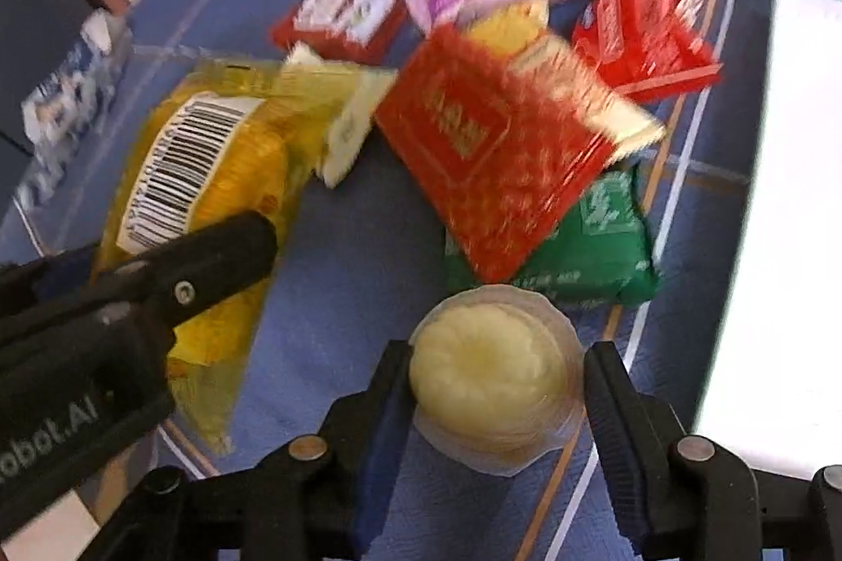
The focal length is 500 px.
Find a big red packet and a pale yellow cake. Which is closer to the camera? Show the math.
Big red packet: pixel (494, 145), depth ≈ 16.1 cm
Pale yellow cake: pixel (494, 373), depth ≈ 9.4 cm
Comparison: 9.4 < 16.1
Closer: pale yellow cake
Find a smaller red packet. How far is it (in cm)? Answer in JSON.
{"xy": [649, 31], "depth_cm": 17.4}
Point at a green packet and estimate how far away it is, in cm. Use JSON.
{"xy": [600, 251], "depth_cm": 16.1}
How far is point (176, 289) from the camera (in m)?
0.094
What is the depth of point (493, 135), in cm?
16.3
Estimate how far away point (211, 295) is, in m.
0.104
